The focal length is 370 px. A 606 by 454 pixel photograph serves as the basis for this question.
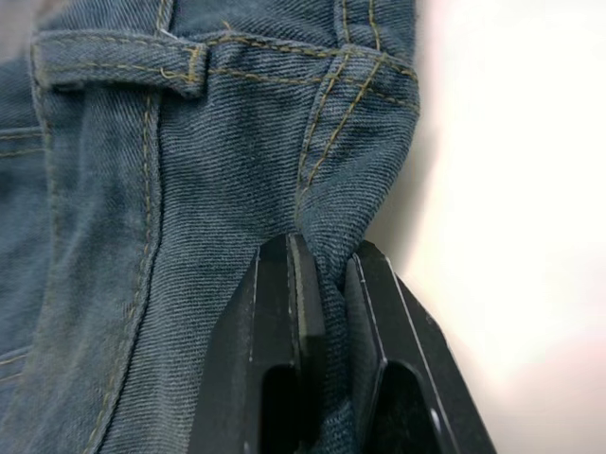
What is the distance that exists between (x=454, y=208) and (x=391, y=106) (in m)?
0.031

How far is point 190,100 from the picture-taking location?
95 mm

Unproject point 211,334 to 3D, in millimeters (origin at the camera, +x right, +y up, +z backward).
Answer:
(-16, -19, -67)

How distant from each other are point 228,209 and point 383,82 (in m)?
0.051

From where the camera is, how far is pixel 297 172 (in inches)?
3.84

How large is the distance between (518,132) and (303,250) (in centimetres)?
6.5

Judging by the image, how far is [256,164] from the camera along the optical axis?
97mm

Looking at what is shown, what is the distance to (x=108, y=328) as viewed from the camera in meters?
0.099

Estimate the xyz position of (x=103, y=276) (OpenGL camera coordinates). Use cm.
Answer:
(-5.6, -1.4, -10.5)

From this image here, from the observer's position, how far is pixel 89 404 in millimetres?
94

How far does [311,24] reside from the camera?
9.6 centimetres

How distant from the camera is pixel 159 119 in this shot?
98mm

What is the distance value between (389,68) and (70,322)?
0.112 m

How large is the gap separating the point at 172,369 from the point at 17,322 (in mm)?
72

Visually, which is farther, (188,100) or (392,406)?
(188,100)

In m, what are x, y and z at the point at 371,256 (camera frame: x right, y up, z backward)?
(0.014, -0.006, -0.077)

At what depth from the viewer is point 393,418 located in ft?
0.197

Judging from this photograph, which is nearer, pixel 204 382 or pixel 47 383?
pixel 204 382

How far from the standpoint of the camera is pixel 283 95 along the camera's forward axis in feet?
0.308

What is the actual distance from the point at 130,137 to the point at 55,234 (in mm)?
42

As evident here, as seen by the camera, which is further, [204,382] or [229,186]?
[229,186]
